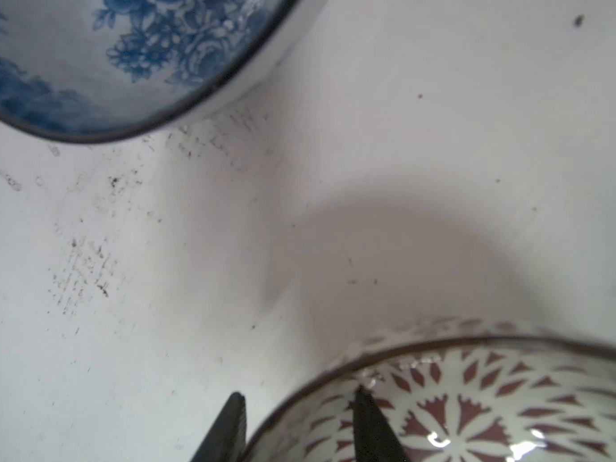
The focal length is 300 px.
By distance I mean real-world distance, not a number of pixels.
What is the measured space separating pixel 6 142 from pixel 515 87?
0.205m

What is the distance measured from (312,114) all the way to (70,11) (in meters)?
0.080

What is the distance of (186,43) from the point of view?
9.7 centimetres

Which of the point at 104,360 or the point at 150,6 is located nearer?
the point at 150,6

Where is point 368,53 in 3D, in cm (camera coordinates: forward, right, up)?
(9.6, 1.9, 5.2)

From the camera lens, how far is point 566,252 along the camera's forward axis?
0.299ft

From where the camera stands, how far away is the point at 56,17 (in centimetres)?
8.8

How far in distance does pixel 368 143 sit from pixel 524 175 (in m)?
0.047

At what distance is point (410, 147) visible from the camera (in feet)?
0.320

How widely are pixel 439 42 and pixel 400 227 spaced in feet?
0.174

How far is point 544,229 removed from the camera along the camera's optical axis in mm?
92

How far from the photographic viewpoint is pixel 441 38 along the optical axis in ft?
0.300

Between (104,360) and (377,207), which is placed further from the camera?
(104,360)

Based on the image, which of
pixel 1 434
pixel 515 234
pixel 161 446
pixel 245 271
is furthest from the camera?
pixel 1 434

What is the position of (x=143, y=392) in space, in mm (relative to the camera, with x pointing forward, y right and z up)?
(139, -78, -72)

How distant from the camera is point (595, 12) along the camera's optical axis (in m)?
0.083

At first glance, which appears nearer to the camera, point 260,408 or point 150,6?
point 150,6

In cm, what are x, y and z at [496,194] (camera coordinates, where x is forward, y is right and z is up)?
(9.4, 5.7, 1.0)

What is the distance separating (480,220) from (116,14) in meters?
0.133

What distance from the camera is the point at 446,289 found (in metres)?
0.101

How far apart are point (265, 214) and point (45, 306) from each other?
0.415 ft

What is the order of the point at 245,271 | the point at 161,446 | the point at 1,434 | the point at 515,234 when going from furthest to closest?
the point at 1,434 > the point at 161,446 > the point at 245,271 > the point at 515,234

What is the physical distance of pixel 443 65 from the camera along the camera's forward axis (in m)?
0.092
